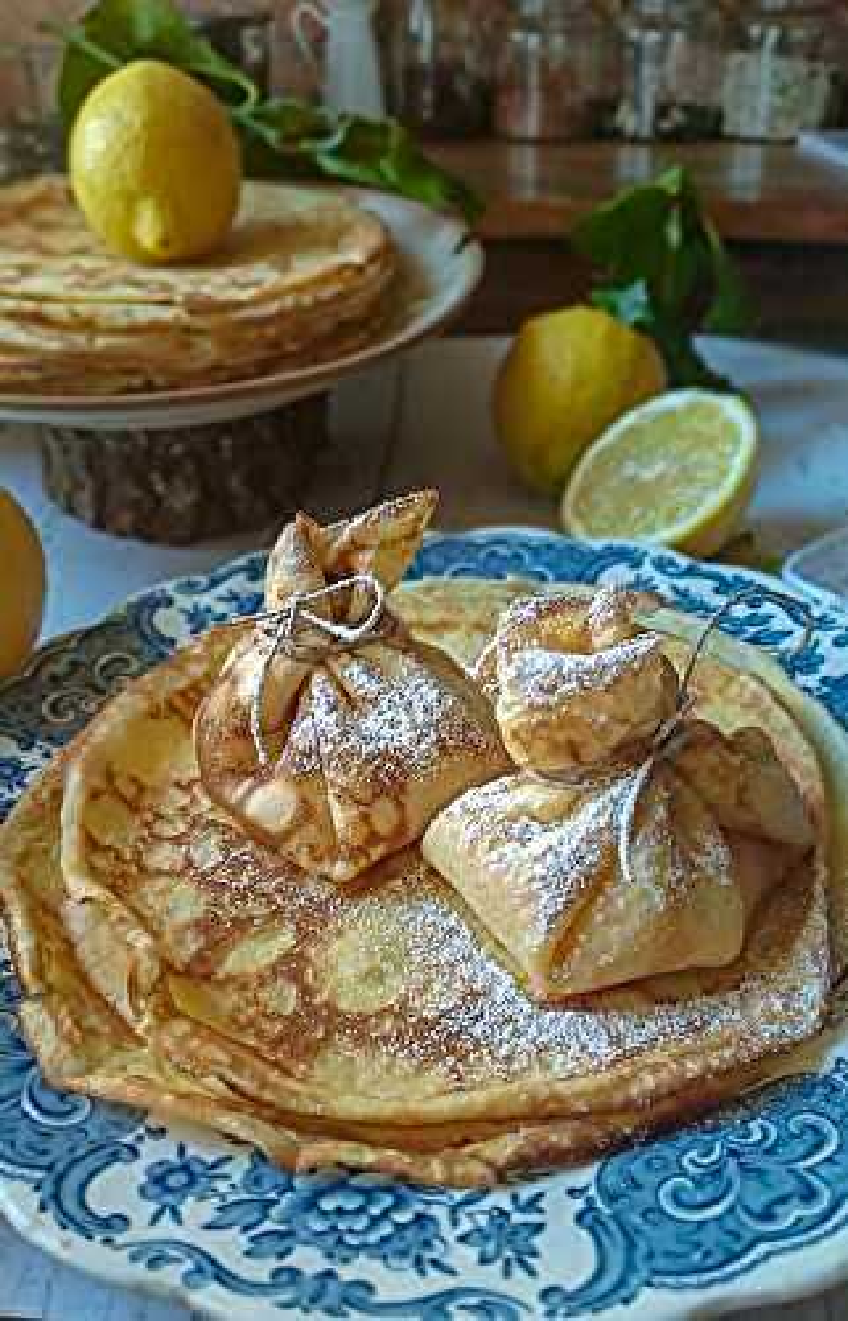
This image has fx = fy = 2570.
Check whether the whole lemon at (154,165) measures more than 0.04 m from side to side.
yep
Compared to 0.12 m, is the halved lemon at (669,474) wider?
nope
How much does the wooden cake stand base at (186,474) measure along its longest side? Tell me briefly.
Somewhere around 0.096 m.
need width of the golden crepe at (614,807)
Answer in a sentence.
My estimate is 0.089 m.
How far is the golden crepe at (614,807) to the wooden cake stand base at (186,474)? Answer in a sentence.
That's roughly 0.319 m.
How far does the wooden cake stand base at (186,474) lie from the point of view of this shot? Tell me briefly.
Close to 0.906 m.
